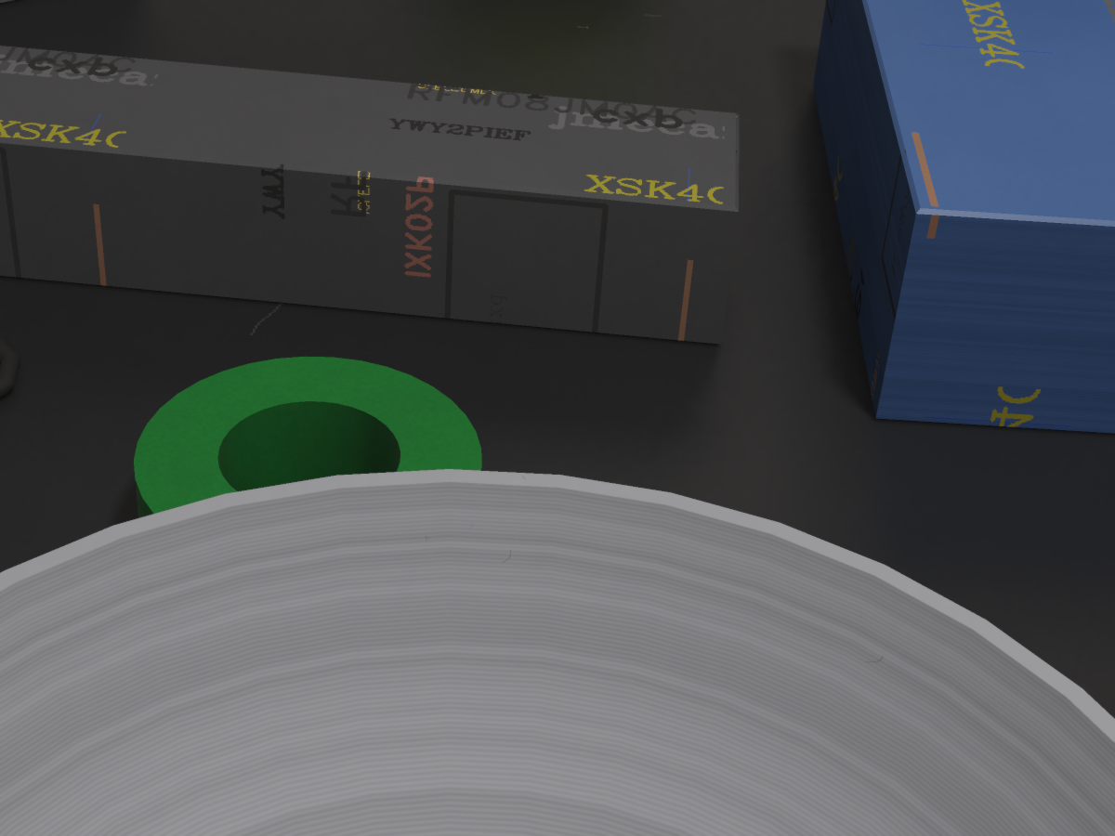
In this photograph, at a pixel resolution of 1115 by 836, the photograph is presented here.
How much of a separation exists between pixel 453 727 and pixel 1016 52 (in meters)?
0.219

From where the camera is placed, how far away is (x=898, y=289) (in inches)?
14.74

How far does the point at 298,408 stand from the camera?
13.90 inches

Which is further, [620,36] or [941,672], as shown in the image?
[620,36]

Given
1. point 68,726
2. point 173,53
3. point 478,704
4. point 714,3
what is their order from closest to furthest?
1. point 68,726
2. point 478,704
3. point 173,53
4. point 714,3

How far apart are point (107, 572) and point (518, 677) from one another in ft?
0.202

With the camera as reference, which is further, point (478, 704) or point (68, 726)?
point (478, 704)

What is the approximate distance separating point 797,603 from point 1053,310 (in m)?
0.128

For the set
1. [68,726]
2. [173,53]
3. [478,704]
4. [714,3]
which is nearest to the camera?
[68,726]

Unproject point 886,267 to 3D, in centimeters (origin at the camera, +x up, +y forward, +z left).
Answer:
(3.0, 38.9, -6.6)

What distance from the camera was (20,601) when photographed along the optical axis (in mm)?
257

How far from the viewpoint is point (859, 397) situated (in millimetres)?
398

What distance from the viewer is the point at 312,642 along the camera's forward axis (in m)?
0.278

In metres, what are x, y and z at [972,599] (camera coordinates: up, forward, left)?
(-0.033, 0.348, -0.075)

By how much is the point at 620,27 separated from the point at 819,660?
299 mm

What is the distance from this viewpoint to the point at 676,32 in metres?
0.534

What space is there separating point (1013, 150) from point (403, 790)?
0.614 feet

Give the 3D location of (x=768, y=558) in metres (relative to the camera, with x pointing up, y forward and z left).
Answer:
(-0.020, 0.274, -0.030)

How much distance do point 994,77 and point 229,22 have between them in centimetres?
21.7

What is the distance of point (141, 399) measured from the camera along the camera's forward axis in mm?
382

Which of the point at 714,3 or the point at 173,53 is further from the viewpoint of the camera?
the point at 714,3

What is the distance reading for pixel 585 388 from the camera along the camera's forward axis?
394 mm

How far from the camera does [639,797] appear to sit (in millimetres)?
279
